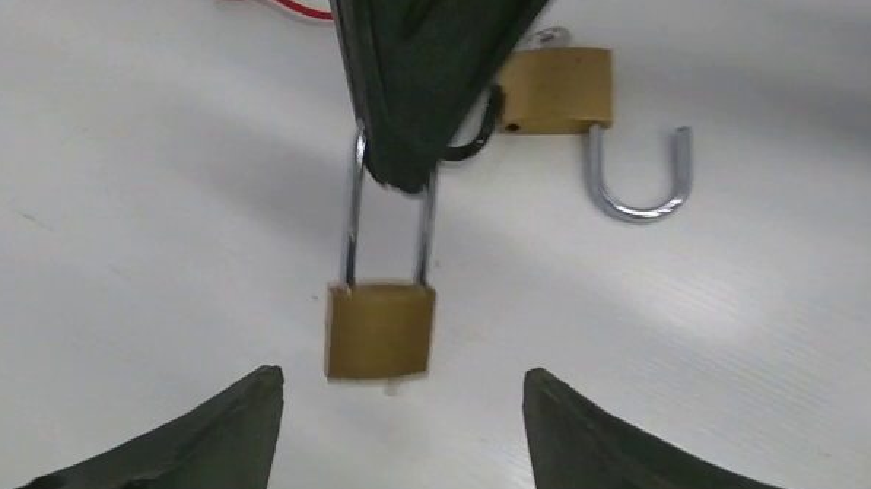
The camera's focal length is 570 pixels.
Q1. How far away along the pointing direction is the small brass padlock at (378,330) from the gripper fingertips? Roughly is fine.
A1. 0.01 m more.

